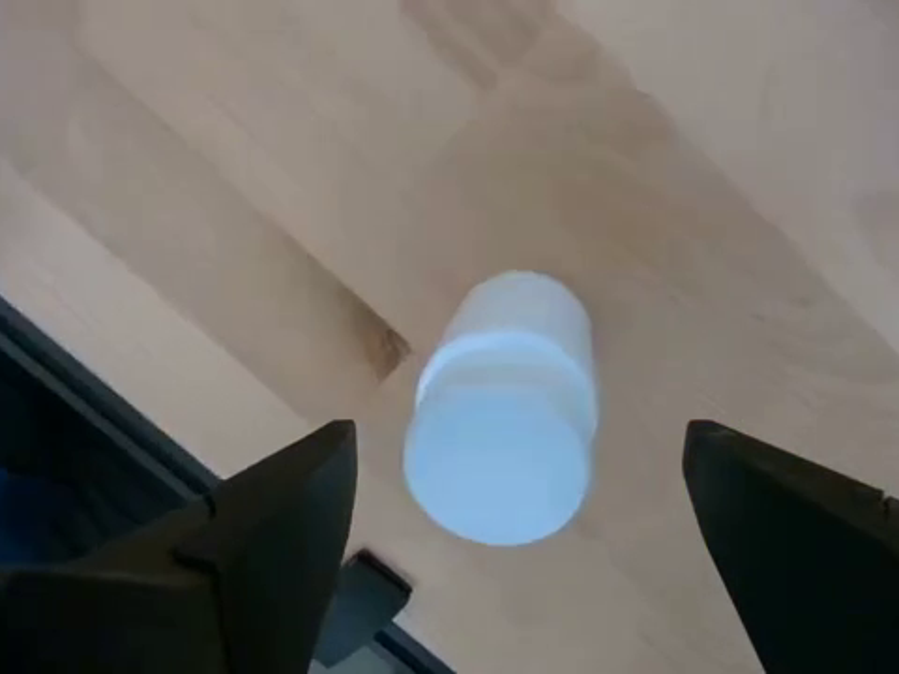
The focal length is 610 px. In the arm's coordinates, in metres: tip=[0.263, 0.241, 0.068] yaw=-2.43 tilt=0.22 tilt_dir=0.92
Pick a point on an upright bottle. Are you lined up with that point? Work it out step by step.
Upright bottle: pixel (504, 429)
Going straight down, the gripper lands at: (522, 428)
Error right in the picture ≈ -0.003 m
Error up in the picture ≈ -0.001 m
Picture right, in the arm's axes = (cos(yaw), sin(yaw)) = (cos(-2.43), sin(-2.43)) = (-0.757, -0.653)
Picture up, in the arm's axes = (-sin(yaw), cos(yaw)) = (0.653, -0.757)
Move = error right × picture right + error up × picture up = -0.003 × (-0.757, -0.653) + (-0.001) × (0.653, -0.757) = (0.002, 0.003) m
Goal = tip + move = (0.263, 0.241) + (0.002, 0.003) = (0.265, 0.244) m
Length of the move = √(0.002² + 0.003²) = 0.004 m
Lined up (within 0.02 m)? 0.004 < 0.02, so yes
